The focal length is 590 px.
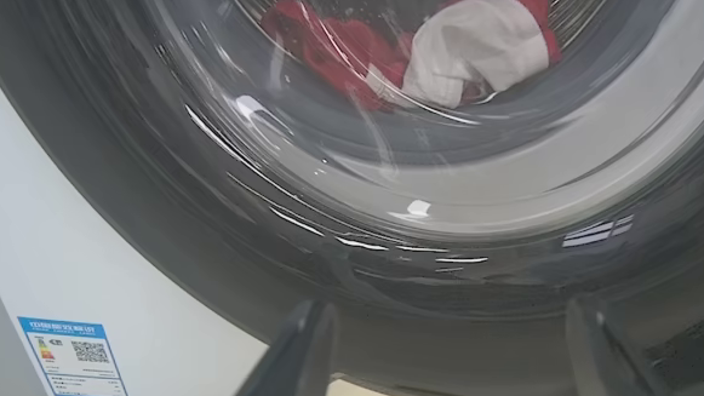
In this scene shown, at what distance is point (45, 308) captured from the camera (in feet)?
1.509

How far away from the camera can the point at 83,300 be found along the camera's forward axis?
0.452 metres

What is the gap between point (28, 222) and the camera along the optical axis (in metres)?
0.416

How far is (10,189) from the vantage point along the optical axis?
1.321ft

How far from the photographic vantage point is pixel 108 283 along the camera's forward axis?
44.0 cm
